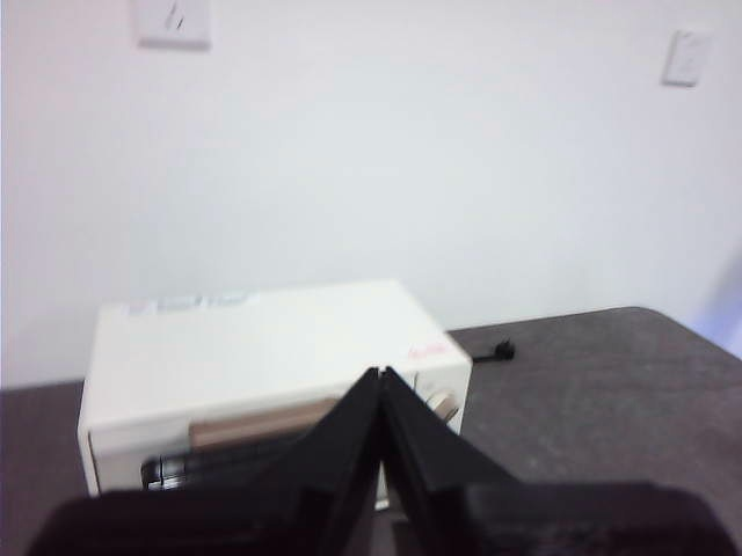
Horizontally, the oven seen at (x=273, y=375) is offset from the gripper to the left.
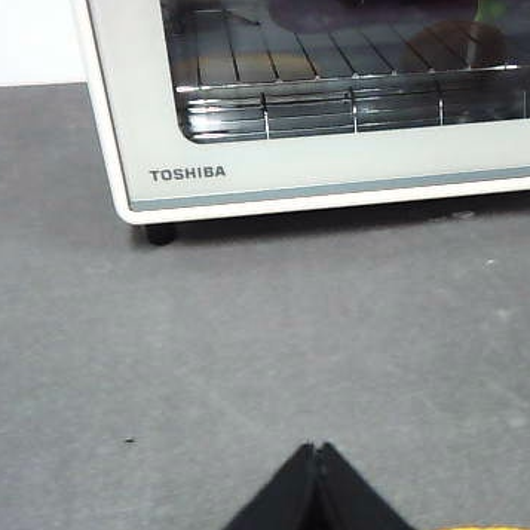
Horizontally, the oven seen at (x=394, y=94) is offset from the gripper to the right.
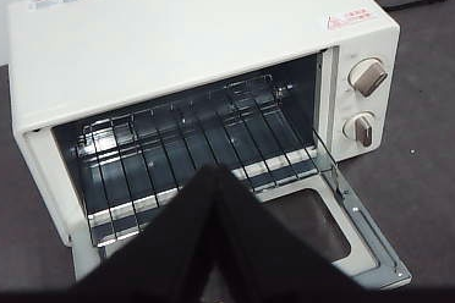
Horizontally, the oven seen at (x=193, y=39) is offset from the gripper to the left.
